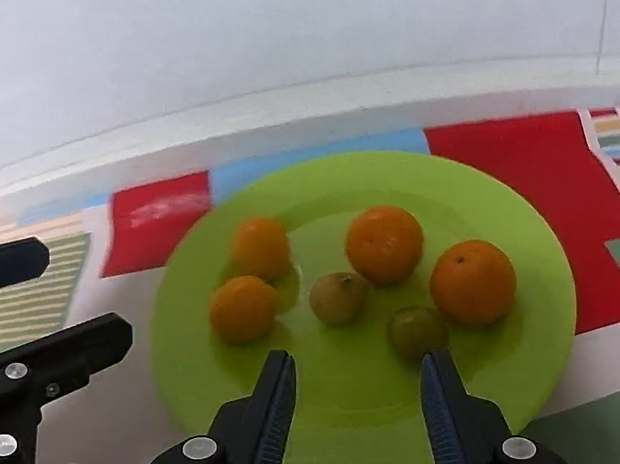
- If a crop box centered on the yellow fruit at (242,310) were slid until it was centered on the green fruit at (418,330), would it slide left or right?
[A] left [B] right
- B
- Suppose the green fruit at (418,330) leans over sideways onto the yellow fruit at (242,310). Which side of the green fruit at (418,330) should be propped, right or left, camera's view?
[A] left [B] right
- A
